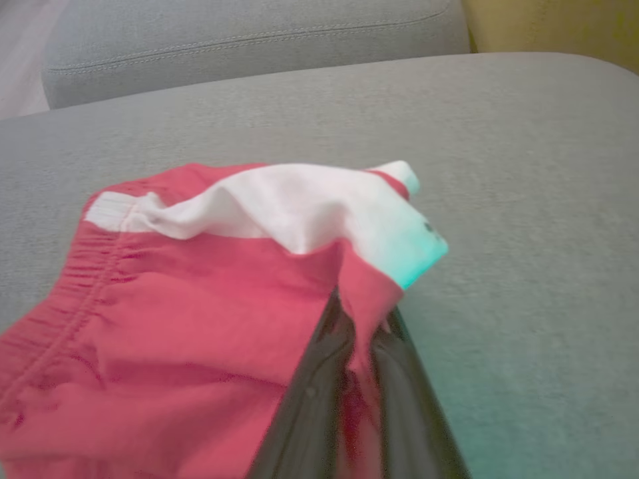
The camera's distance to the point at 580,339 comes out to 5.2 inches.
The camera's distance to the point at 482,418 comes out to 4.8 inches.
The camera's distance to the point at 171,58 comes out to 16.0 inches.
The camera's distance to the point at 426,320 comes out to 5.7 inches.
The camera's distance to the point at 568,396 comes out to 4.7 inches.
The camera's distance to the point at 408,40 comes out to 15.4 inches.
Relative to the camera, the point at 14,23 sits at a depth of 55.8 inches.
